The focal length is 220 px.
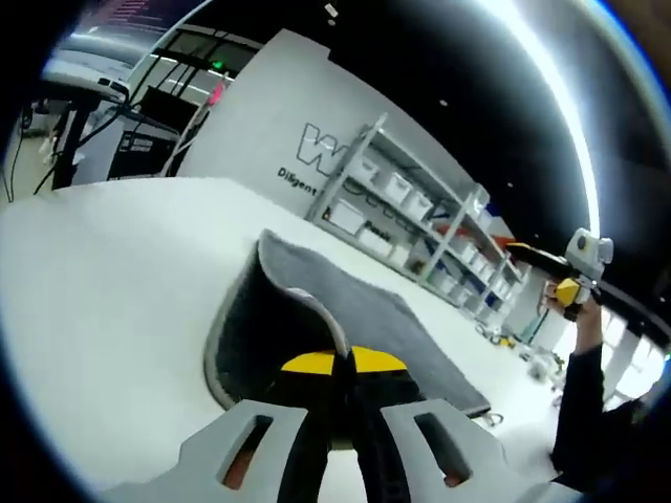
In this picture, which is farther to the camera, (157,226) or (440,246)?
(440,246)

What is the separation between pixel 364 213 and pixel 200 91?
9.950 feet

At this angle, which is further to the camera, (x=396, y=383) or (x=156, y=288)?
(x=156, y=288)

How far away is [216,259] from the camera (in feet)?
0.764

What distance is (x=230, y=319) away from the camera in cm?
15.5

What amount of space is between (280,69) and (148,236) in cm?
279.5

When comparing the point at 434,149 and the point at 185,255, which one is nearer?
the point at 185,255

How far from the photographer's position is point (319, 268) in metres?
0.374

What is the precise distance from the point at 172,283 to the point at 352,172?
2220mm

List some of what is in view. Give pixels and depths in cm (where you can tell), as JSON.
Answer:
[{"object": "white table", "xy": [116, 283]}, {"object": "grey towel", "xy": [363, 314], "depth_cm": 31.8}]

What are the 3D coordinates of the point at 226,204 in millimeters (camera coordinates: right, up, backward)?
(-266, 109, -474)

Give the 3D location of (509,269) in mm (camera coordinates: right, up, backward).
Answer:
(3260, -362, -3358)

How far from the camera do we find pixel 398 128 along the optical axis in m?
2.590

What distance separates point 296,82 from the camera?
2.057m

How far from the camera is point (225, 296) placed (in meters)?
0.184

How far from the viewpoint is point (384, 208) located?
9.501ft

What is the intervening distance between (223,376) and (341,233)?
7.341 feet

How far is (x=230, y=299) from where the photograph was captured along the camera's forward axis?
18.0cm
